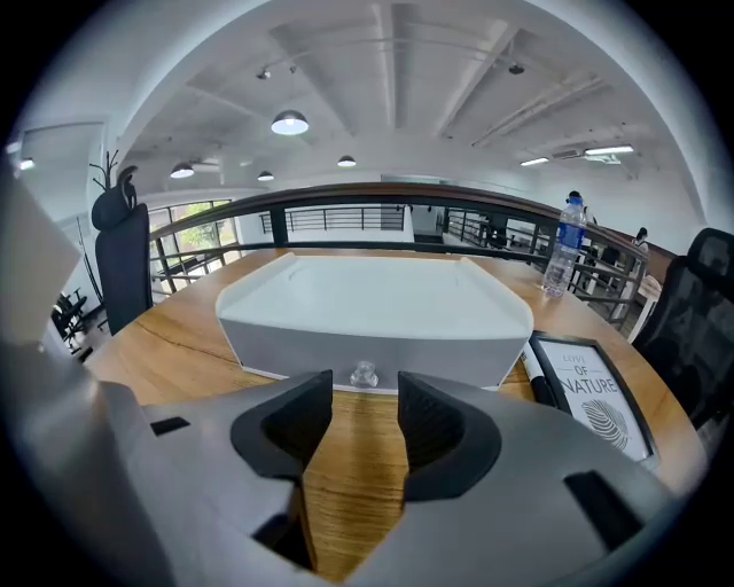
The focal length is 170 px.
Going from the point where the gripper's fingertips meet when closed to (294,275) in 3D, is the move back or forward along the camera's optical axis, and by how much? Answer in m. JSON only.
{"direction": "forward", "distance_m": 0.074}

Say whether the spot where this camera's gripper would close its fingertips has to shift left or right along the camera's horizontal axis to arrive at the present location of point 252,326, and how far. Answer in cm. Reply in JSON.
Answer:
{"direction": "left", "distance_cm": 7.9}

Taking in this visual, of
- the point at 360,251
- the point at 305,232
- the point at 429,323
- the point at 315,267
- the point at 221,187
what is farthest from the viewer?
the point at 305,232

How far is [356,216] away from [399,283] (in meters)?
5.88

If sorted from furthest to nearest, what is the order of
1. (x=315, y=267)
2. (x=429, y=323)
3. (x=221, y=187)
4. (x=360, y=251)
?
(x=221, y=187) > (x=360, y=251) > (x=315, y=267) > (x=429, y=323)

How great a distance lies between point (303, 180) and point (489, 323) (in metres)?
6.62

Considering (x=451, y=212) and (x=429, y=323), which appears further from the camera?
(x=451, y=212)

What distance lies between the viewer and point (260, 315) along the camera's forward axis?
119mm

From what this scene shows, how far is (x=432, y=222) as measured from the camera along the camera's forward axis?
540.9 cm

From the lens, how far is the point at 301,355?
0.12 metres

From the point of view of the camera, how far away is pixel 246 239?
525.5 centimetres

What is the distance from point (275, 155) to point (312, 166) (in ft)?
4.44

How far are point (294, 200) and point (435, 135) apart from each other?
554.5cm

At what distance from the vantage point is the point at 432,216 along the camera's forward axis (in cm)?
532.6

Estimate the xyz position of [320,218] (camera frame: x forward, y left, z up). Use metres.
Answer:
(5.809, 1.678, 2.536)

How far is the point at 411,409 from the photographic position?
9.0 centimetres

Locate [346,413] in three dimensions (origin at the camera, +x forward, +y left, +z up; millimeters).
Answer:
(122, 17, -101)

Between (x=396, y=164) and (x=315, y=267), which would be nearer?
(x=315, y=267)

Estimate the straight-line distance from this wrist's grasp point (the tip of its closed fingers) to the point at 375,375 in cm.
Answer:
2.5

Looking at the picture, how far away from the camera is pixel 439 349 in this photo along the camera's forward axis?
4.25 inches

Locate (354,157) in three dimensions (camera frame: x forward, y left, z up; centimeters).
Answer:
(450.7, 38.1, 401.0)

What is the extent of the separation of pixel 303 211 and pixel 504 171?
6894 millimetres

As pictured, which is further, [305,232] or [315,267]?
[305,232]

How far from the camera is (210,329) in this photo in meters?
0.19

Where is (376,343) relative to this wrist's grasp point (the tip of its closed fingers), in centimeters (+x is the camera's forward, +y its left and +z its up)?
(0.4, -1.3, 1.7)

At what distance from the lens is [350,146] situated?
432.1 centimetres

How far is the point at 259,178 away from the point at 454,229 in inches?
255.18
